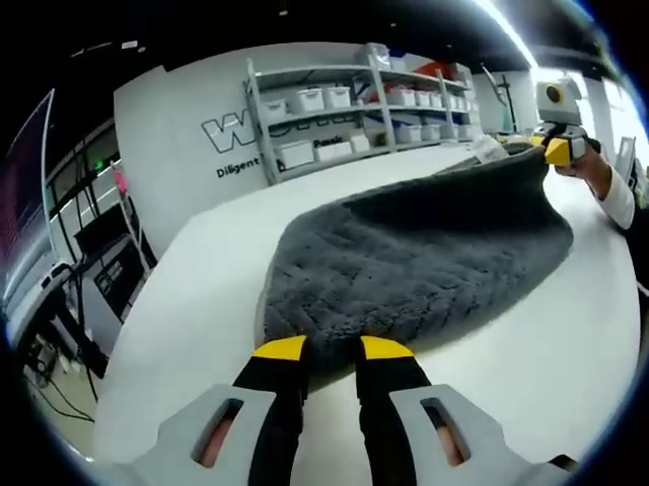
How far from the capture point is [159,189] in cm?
187.1

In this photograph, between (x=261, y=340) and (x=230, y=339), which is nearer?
(x=261, y=340)

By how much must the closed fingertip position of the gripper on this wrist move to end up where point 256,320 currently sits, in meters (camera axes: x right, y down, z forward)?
(-0.061, 0.018, 0.050)

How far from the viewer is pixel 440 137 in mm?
3119

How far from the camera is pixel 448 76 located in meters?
3.011

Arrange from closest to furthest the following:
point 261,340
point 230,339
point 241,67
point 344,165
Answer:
point 261,340
point 230,339
point 344,165
point 241,67

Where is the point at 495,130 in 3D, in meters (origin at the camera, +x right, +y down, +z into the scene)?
(4.063, -2.737, 3.501)

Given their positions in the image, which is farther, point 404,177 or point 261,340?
point 404,177

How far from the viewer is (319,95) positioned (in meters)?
1.857

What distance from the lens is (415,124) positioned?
3301mm

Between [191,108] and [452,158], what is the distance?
8.865 ft

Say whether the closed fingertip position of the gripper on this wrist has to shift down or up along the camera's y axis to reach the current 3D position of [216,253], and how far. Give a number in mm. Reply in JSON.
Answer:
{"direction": "up", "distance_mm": 30}

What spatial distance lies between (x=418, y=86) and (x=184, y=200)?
4.182m

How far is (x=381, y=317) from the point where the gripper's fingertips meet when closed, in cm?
3.5

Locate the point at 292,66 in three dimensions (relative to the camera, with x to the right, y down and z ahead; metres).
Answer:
(-0.479, -2.359, 2.135)

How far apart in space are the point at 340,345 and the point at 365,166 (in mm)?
871

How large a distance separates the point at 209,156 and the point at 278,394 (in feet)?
8.860

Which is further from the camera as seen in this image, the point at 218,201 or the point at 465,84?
the point at 465,84

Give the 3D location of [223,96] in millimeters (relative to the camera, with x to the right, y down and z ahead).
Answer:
(-1276, -1778, 1947)

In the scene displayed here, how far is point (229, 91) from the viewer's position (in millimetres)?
1956

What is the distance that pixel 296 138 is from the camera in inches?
99.13

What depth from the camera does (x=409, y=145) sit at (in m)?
2.660

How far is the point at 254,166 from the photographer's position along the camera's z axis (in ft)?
7.909

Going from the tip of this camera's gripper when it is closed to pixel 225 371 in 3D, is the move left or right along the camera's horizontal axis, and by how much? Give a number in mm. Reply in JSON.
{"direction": "left", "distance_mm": 76}

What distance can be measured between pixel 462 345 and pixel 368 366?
7.6cm

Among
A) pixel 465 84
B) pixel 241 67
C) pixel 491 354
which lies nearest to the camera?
pixel 491 354

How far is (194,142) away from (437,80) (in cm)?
374.5
